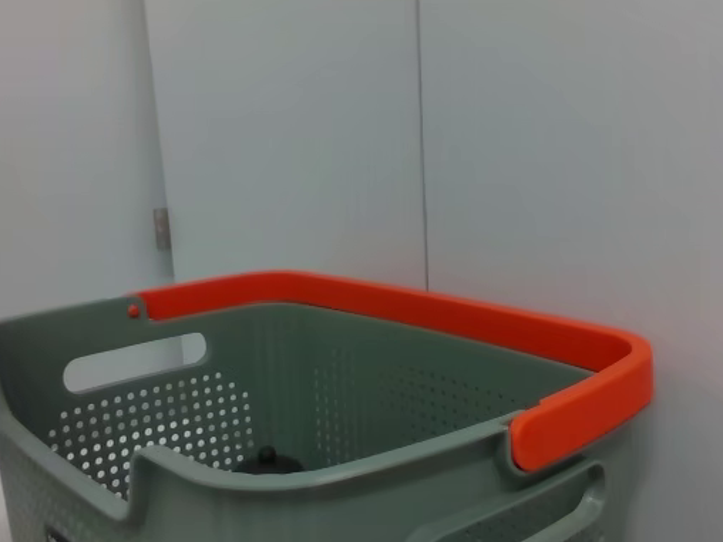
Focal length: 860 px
how much behind point (433, 475) is point (36, 525)
138 millimetres
How distant is point (682, 381) from point (36, 525)?
345 millimetres
What's the straight distance from point (202, 131) over to point (160, 188)?
113 millimetres
